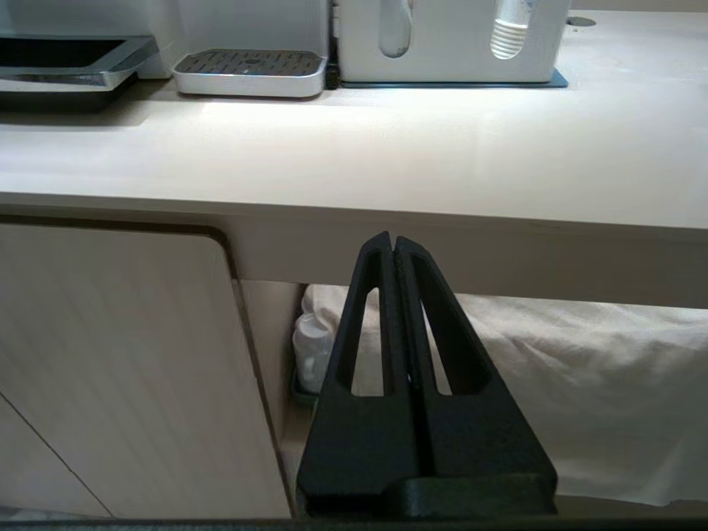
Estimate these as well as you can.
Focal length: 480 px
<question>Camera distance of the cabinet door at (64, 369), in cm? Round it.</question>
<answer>65</answer>
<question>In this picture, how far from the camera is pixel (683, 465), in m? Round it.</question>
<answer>0.72</answer>
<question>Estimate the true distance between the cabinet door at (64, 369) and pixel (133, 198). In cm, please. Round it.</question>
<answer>35</answer>
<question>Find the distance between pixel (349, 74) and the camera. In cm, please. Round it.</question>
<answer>63</answer>
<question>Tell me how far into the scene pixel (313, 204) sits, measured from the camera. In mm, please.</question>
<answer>430</answer>
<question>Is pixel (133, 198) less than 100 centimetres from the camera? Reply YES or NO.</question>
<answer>YES.</answer>
